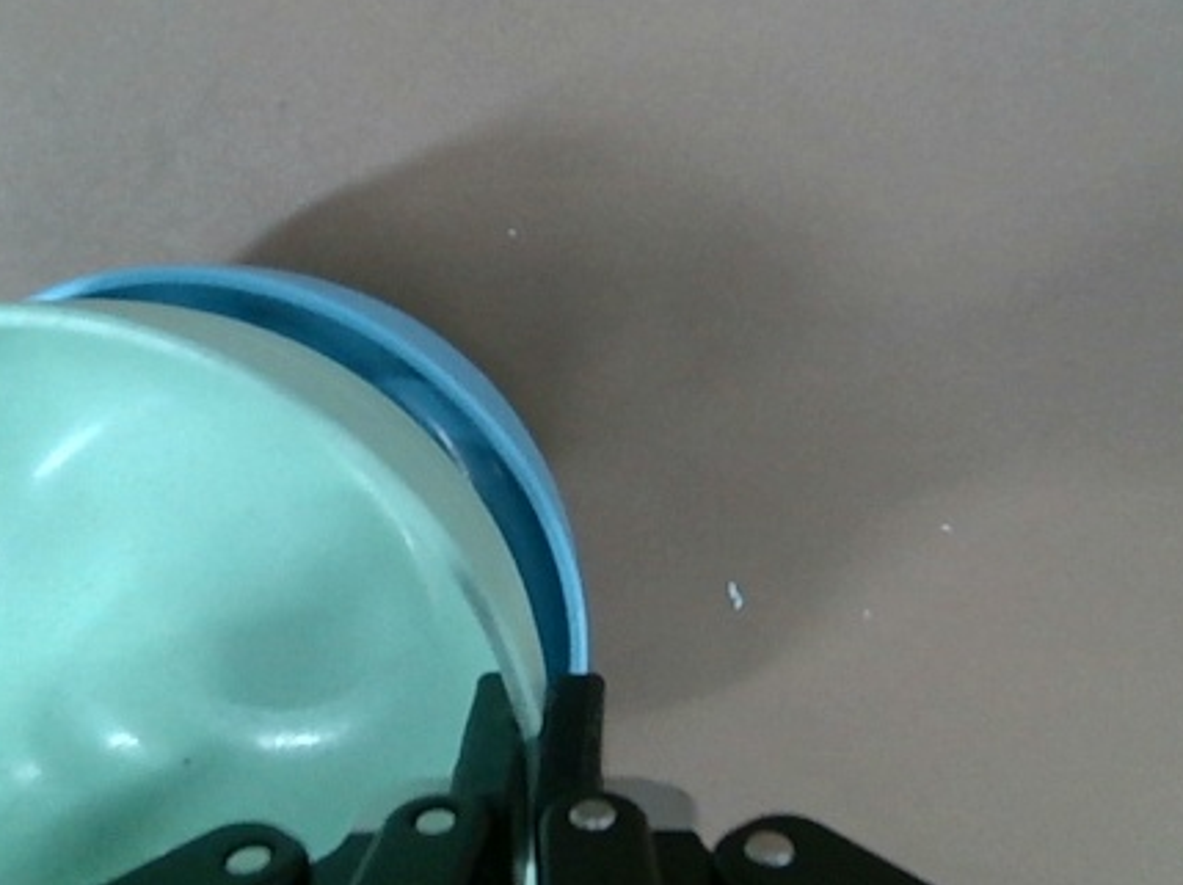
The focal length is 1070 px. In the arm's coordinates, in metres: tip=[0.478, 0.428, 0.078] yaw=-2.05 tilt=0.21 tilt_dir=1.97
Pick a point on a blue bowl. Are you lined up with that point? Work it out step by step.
Blue bowl: at (348, 326)
Spot straight below the gripper: (569, 636)
Offset right in the image ≈ -0.039 m
Offset up in the image ≈ 0.055 m
Image right, in the arm's axes = (cos(yaw), sin(yaw)) = (cos(-2.05), sin(-2.05)) = (-0.461, -0.887)
Image up, in the arm's axes = (-sin(yaw), cos(yaw)) = (0.887, -0.461)
Move = offset right × image right + offset up × image up = -0.039 × (-0.461, -0.887) + 0.055 × (0.887, -0.461) = (0.067, 0.009) m
Target = tip + move = (0.478, 0.428) + (0.067, 0.009) = (0.545, 0.437) m
Length of the move = √(0.067² + 0.009²) = 0.068 m
Lined up (within 0.02 m)? 0.068 ≥ 0.02, so no
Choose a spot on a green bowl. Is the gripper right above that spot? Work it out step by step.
Green bowl: at (97, 585)
Spot straight below the gripper: (569, 636)
Offset right in the image ≈ -0.088 m
Offset up in the image ≈ 0.006 m
Image right, in the arm's axes = (cos(yaw), sin(yaw)) = (cos(-2.05), sin(-2.05)) = (-0.461, -0.887)
Image up, in the arm's axes = (-sin(yaw), cos(yaw)) = (0.887, -0.461)
Move = offset right × image right + offset up × image up = -0.088 × (-0.461, -0.887) + 0.006 × (0.887, -0.461) = (0.046, 0.075) m
Target = tip + move = (0.478, 0.428) + (0.046, 0.075) = (0.524, 0.503) m
Length of the move = √(0.046² + 0.075²) = 0.088 m
Lined up (within 0.02 m)? 0.088 ≥ 0.02, so no
